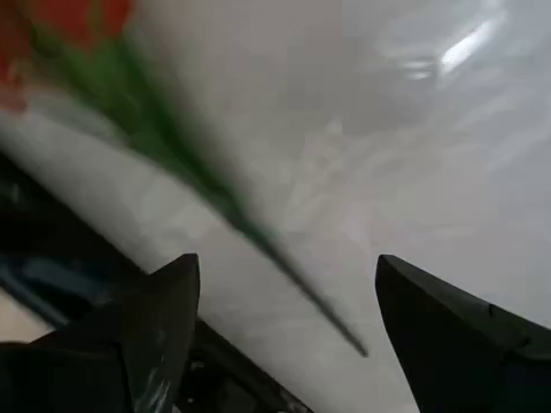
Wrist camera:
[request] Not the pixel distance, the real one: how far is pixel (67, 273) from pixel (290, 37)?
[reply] approx. 16.8 centimetres
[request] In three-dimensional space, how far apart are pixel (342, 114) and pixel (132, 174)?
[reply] approx. 11.1 centimetres
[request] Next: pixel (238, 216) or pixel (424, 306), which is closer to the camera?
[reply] pixel (424, 306)
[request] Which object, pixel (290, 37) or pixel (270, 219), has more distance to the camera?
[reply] pixel (270, 219)
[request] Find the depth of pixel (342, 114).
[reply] approx. 17.1 centimetres
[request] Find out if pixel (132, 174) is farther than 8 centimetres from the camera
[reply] yes
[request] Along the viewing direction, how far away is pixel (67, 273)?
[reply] approx. 19.7 centimetres
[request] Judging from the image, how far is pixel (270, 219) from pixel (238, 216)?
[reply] approx. 1.7 centimetres
